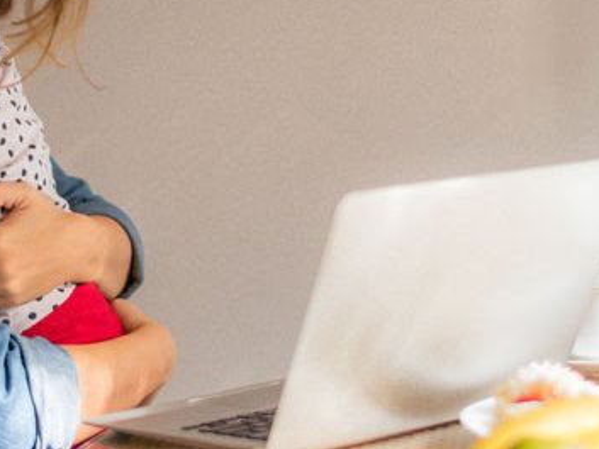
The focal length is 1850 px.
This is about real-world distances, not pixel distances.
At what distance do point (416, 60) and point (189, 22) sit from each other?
0.36 meters

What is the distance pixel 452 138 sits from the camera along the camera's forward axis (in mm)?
2860

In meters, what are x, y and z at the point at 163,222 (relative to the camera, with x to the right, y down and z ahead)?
(-0.21, 0.00, 2.92)

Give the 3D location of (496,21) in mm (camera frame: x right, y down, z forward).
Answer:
(300, -310, 2814)

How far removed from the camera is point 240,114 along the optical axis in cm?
288

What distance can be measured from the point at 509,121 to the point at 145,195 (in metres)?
0.58

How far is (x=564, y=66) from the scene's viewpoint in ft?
9.21

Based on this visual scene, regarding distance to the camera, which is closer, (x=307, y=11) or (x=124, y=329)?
(x=124, y=329)

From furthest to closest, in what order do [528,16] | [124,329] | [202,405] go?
[528,16] → [124,329] → [202,405]

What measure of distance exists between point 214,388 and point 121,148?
16.4 inches

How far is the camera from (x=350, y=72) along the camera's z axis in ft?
9.36

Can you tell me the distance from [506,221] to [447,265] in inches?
2.4

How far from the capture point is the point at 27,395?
161 centimetres

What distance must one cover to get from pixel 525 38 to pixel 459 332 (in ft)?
4.87

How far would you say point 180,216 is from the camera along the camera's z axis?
115 inches

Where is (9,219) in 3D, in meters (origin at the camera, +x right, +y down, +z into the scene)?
(-0.27, 0.00, 1.75)

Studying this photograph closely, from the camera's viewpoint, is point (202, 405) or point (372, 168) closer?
point (202, 405)

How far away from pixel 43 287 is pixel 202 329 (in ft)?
4.01

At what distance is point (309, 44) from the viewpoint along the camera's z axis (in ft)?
9.35

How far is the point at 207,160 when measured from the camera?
114 inches

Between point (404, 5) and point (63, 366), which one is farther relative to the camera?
point (404, 5)

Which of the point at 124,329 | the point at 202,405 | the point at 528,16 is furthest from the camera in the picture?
the point at 528,16

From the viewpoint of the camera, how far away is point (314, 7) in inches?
112
